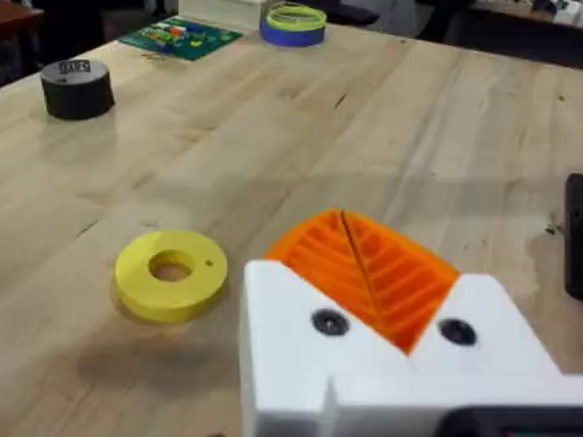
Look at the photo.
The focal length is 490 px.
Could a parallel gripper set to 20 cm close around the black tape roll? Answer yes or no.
yes
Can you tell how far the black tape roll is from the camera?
about 61.2 cm
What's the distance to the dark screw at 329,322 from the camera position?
about 11.8 cm
